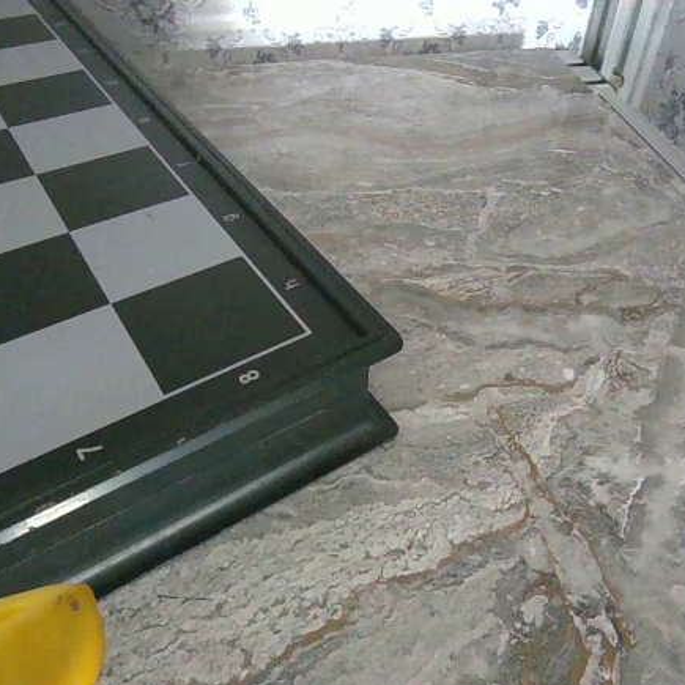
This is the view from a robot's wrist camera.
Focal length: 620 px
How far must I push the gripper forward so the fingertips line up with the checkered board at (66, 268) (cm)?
It's 10.6 cm.
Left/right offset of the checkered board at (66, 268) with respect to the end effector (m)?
Looks like 0.097 m left.
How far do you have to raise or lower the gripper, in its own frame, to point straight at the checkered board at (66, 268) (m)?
Move 0.025 m up.
